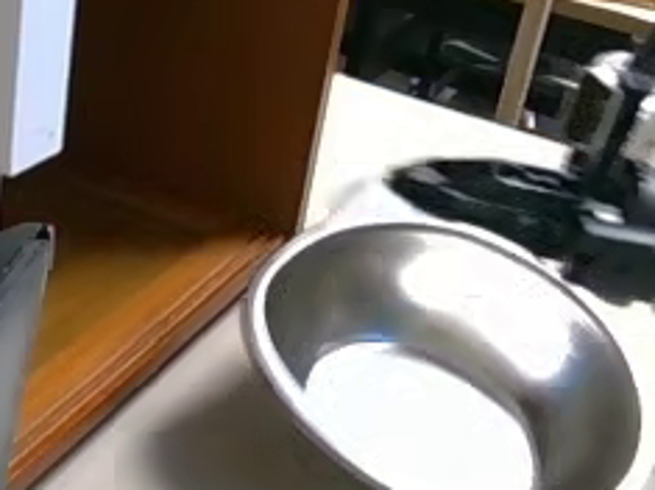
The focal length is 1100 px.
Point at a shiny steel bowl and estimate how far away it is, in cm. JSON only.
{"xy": [455, 377], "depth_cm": 43.5}
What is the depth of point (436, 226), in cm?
44.4
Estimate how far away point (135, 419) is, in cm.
38.8
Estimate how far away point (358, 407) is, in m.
0.409
